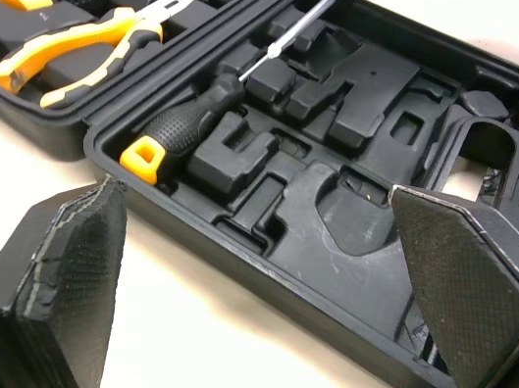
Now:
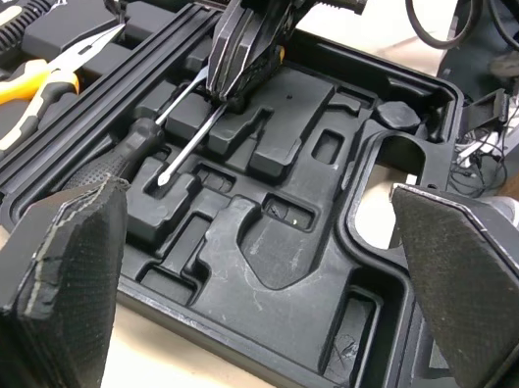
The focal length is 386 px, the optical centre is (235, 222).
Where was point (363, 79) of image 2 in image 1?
[447, 67]
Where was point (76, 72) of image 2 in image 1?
[162, 23]
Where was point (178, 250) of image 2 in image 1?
[250, 206]
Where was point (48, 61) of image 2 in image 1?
[136, 10]
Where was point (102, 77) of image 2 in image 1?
[187, 31]
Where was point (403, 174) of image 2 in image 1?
[483, 167]
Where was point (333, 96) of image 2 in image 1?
[416, 79]
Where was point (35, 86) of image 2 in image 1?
[123, 32]
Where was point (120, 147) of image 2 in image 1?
[202, 98]
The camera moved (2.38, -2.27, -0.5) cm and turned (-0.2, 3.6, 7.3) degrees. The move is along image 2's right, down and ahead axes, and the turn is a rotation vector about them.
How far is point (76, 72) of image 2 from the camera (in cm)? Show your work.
In image 1: (162, 23)
Lens distortion: small
With the camera's turn undone = (162, 23) rotated by (0.2, -3.6, -7.3) degrees = (111, 31)
Shift in y = 31 − 72 = -41 px
Pixels from centre = 31 − 222 = -191 px
Depth = (focal length × move down − pixels from centre × move ahead) / shift = (386 × (-2.27) − (-191) × (-0.5)) / (-41) = (-876.22 − 95.5) / (-41) = -971.72 / (-41) = 23.7 cm
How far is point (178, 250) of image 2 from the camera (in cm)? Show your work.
In image 1: (250, 206)
Lens distortion: small
With the camera's turn undone = (250, 206) rotated by (0.2, -3.6, -7.3) degrees = (224, 204)
Shift in x = 224 − 178 = 46 px
Pixels from centre = 224 − 235 = -11 px
Depth = (focal length × move right − pixels from centre × move ahead) / shift = (386 × 2.38 − (-11) × (-0.5)) / 46 = (918.68 − 5.5) / 46 = 913.18 / 46 = 19.9 cm
